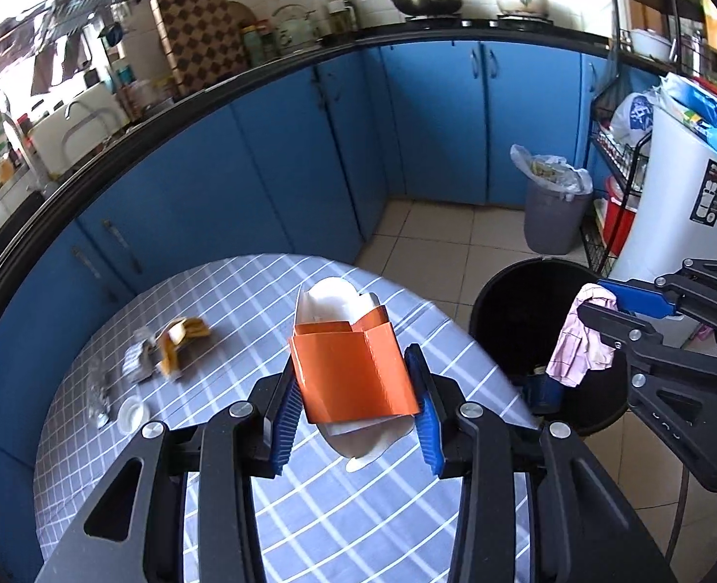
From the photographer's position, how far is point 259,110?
0.566m

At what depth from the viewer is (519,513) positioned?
124 millimetres

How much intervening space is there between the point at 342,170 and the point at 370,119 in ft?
1.018

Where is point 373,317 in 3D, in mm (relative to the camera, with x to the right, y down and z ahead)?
(5, 9, 104)

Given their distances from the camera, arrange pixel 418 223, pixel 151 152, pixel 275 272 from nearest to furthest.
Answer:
pixel 275 272
pixel 151 152
pixel 418 223

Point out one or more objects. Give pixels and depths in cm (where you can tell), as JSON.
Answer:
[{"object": "blue cabinets", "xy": [435, 115], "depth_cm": 100.1}, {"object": "checked table", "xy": [381, 517], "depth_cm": 14.5}, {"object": "wad", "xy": [580, 340], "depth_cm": 14.9}, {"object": "crumpled clear wrapper", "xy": [98, 399]}, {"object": "small white lid", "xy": [132, 411], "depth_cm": 21.7}, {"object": "plastic liner", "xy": [570, 180], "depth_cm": 79.5}]

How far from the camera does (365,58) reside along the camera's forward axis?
2.974 ft

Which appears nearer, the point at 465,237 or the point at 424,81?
the point at 424,81

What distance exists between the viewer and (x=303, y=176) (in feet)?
2.522

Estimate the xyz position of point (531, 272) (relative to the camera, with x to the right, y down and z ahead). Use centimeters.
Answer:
(21.9, -2.3, 33.7)

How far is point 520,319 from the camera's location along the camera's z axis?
396mm

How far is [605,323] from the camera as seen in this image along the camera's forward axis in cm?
12.4

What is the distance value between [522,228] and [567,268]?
3.155 ft

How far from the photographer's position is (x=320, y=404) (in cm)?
8.7

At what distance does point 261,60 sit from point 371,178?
0.777 metres

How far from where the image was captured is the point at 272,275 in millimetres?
306

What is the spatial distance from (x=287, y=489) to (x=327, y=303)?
143 millimetres

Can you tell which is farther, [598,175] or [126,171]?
[598,175]
